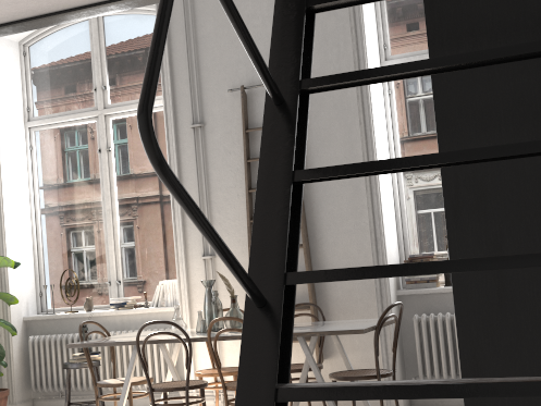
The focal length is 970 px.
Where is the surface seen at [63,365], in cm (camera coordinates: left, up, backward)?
(183, -144, -843)

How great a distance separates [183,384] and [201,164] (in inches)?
91.1

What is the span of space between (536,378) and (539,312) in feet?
2.60

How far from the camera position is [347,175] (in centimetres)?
210

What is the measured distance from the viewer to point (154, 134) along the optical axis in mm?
1516

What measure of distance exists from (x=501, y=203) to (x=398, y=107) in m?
5.98

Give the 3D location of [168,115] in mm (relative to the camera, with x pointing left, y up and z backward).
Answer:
(914, 778, -8580)

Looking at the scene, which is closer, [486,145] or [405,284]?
[486,145]

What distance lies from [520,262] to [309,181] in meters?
0.51

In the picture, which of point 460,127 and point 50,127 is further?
point 50,127

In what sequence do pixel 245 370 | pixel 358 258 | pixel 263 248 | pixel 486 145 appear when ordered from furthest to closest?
pixel 358 258 > pixel 486 145 > pixel 263 248 > pixel 245 370

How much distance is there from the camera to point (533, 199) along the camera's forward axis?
2.51 meters

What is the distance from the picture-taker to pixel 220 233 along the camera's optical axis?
8.38 metres

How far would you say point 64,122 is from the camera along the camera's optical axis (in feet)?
31.2

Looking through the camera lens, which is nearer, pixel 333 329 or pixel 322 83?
pixel 322 83

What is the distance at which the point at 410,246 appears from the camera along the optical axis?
8.35 m

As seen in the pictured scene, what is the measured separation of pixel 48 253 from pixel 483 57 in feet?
26.1

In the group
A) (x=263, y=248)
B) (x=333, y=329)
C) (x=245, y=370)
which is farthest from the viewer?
(x=333, y=329)

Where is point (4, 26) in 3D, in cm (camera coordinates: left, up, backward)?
(126, 84, -448)

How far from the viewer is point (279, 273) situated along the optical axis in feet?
6.40

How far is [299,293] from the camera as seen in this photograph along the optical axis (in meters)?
8.12

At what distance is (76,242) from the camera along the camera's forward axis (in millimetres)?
9424

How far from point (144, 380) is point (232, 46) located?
3.02 m
